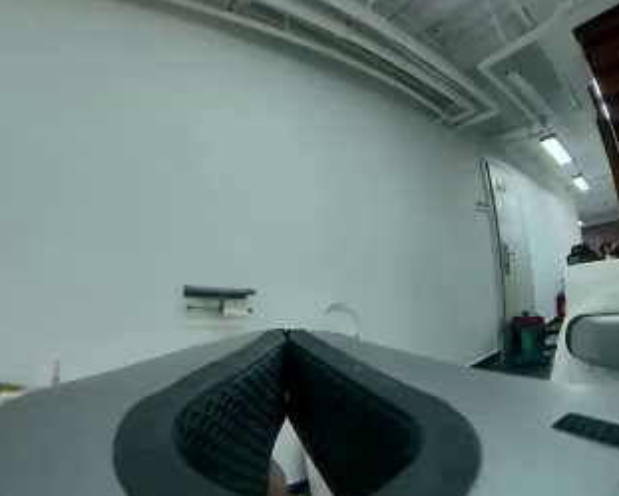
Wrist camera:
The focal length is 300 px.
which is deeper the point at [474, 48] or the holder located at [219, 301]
My answer is the point at [474, 48].
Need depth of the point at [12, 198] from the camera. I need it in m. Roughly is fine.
Approximately 0.89 m.
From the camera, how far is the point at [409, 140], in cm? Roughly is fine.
242 cm or so.
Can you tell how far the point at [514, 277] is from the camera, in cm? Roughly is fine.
Its depth is about 328 cm.
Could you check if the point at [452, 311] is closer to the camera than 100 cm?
No.
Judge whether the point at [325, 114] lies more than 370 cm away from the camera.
No.
